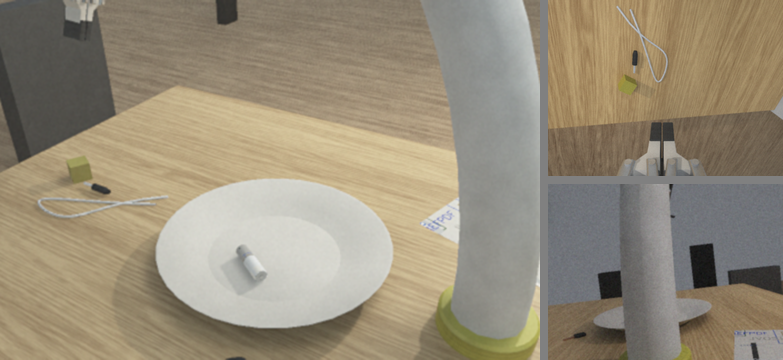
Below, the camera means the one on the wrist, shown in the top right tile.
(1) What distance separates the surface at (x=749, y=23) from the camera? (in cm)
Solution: 36.4 centimeters
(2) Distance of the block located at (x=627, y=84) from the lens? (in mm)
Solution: 318 millimeters
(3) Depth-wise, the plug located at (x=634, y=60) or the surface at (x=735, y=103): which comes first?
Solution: The plug located at (x=634, y=60)
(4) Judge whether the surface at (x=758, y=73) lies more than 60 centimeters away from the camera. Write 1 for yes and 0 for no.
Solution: 0
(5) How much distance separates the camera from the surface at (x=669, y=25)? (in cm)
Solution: 31.1 centimeters
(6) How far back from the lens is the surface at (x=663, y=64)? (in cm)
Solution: 35.0 centimeters
